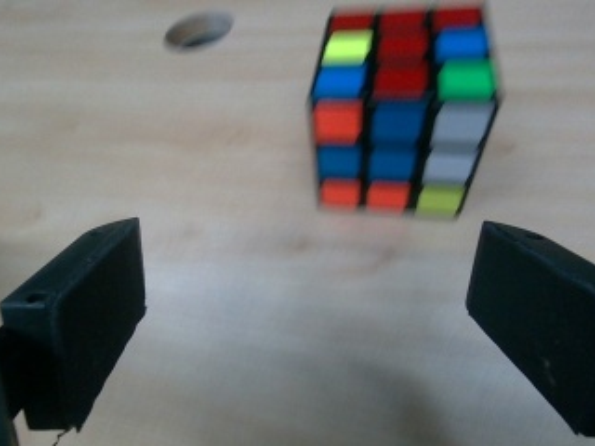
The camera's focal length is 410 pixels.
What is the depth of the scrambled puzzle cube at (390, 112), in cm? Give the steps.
Real size ≈ 5.5 cm
Opposite edges: (311, 112), (495, 112)
Apparent size = 495 - 311 = 184 px
Depth = focal length · real size / apparent size = 410 · 5.5 / 184 = 12.3 cm
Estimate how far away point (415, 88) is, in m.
0.124
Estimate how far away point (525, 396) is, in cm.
11.8
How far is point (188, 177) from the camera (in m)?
0.197
